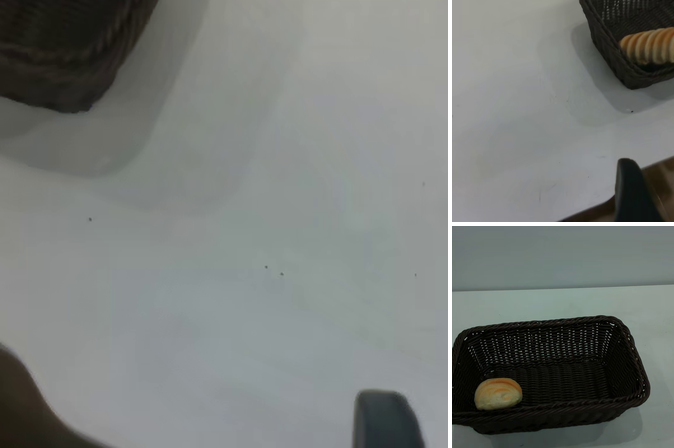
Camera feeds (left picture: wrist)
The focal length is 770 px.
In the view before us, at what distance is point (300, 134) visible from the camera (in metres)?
0.482

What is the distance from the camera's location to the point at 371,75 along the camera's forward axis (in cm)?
50.4

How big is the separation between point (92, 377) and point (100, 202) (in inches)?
4.09

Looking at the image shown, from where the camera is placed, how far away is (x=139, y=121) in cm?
47.9

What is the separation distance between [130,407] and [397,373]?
0.479ft

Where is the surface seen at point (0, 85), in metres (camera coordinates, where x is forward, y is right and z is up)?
(0.440, -0.125, 0.077)

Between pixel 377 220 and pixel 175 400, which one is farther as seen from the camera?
pixel 377 220

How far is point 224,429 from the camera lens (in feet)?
1.323

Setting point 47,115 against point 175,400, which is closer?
point 175,400

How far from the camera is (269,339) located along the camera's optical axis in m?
0.425

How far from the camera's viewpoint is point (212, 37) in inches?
20.04

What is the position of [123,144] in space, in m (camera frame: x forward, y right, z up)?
(0.472, -0.061, 0.048)

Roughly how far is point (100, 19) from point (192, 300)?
19.4 cm

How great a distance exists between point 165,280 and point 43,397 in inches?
3.59

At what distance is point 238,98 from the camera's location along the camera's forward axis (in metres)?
0.490

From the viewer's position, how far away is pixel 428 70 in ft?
1.667

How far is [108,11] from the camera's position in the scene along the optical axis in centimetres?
50.2

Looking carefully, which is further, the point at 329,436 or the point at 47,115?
the point at 47,115

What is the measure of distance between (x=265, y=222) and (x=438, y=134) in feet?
0.416

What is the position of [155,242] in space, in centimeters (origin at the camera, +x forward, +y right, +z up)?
(44.6, -3.9, -1.1)

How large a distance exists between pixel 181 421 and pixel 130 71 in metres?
0.223
